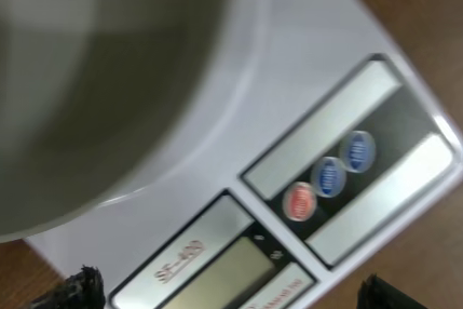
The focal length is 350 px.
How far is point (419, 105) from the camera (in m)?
0.128
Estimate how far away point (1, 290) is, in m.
0.165
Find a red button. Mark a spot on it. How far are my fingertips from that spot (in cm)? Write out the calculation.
Where the fingertips would meet: pixel (232, 293), depth ≈ 9.5 cm
Red button: pixel (299, 202), depth ≈ 13.6 cm
Forward = object depth − fingertip depth = 13.6 − 9.5 = 4.1 cm
Right of the fingertips ≈ 2.5 cm
Down from the fingertips ≈ -2.1 cm
Straight-line distance = √(forward² + right² + down²) = √(4.1² + 2.5² + (-2.1)²) = 5.2 cm
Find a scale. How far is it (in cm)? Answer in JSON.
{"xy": [266, 200], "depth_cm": 13.5}
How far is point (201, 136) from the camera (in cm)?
12.4
